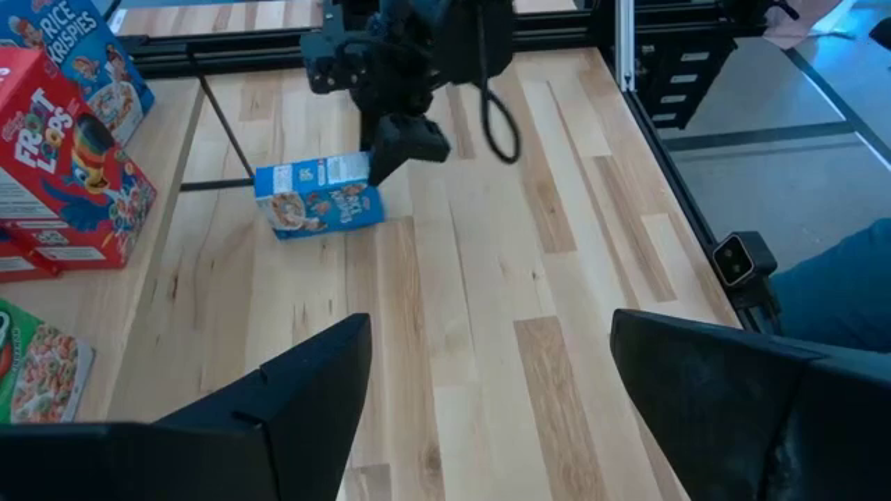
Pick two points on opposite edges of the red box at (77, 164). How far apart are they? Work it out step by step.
Real size: about 11.6 cm
Edges: (77, 92), (77, 269)
Size in the image = 269 - 92 = 177 px
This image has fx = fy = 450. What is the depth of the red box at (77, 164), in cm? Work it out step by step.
Depth = focal length * real size / size in the image = 450 * 11.6 / 177 = 29.5 cm
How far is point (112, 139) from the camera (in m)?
0.30
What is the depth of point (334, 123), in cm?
61.5
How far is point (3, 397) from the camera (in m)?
0.22
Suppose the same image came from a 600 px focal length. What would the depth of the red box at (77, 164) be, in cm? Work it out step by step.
Depth = focal length * real size / size in the image = 600 * 11.6 / 177 = 39.3 cm
